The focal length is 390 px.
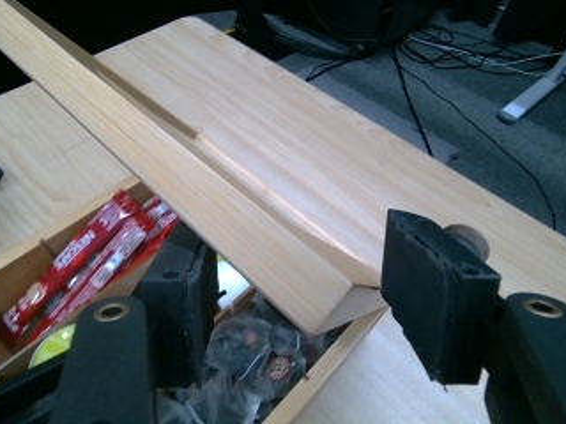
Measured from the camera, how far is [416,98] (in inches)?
62.50

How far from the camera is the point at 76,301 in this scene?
28.2 cm

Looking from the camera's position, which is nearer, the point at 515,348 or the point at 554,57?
the point at 515,348

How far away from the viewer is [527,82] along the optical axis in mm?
1692

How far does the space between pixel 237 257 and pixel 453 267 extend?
1.62 inches

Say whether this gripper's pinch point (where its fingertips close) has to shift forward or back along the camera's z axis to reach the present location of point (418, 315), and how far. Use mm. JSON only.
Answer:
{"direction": "back", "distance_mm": 31}

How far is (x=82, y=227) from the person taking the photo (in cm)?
30.3

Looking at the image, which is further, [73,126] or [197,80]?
[197,80]

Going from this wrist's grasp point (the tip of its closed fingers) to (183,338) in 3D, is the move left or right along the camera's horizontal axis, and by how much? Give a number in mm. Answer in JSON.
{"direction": "left", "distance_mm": 23}

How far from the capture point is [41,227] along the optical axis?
37.6cm

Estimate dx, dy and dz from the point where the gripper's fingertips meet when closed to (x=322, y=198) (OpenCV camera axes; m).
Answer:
(0.038, -0.021, 0.308)

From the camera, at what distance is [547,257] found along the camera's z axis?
0.396m

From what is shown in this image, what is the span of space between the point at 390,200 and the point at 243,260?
37.1cm

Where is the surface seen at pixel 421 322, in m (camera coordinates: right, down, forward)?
(0.029, 0.023, 0.081)

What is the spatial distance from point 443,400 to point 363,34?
5.203 ft

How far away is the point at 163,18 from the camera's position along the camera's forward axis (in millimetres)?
1371

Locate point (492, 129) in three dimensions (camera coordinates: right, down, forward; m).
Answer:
(0.801, -0.315, 1.496)

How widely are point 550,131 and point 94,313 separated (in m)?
1.823

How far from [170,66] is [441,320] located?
558mm

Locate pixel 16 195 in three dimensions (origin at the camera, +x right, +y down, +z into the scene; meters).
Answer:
(-0.284, -0.018, 0.397)

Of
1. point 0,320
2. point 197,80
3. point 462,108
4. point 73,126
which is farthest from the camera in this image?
point 462,108

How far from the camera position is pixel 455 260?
0.074 meters

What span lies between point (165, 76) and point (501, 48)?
185.8 cm

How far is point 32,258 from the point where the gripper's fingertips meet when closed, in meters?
0.262

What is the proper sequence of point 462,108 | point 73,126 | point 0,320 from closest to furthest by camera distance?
point 0,320
point 73,126
point 462,108

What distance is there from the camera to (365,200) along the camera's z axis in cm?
42.3

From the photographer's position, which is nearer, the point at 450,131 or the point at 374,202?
the point at 374,202
